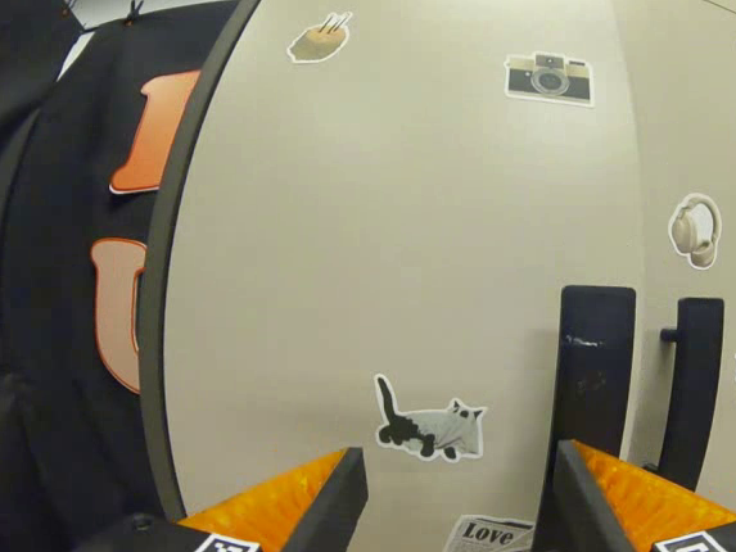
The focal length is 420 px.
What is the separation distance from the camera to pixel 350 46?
0.227 meters

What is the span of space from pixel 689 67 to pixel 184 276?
376 millimetres

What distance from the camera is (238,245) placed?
21.7 cm

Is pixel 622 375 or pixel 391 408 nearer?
pixel 622 375

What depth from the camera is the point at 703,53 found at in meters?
0.194

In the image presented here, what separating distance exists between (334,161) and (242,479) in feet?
0.684

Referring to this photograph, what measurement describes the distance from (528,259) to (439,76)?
135mm

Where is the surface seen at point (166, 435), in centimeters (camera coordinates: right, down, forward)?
(-12.8, 10.7, 21.1)

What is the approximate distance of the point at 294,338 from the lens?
207 mm

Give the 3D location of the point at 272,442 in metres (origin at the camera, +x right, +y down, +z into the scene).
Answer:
(-0.055, 0.100, 0.202)

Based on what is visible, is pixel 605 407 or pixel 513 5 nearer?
pixel 605 407

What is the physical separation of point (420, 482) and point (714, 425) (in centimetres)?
18.4

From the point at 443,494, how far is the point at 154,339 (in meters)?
0.186

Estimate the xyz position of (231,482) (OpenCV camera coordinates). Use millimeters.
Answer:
(-86, 133, 203)

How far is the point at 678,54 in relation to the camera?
19.7 centimetres

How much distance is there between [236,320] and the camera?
21.2 centimetres

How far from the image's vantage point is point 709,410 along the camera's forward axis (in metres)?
0.141

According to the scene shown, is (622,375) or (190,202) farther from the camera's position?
(190,202)

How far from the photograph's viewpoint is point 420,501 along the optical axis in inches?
7.35

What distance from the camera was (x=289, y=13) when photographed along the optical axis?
9.42 inches

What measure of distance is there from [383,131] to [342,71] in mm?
59
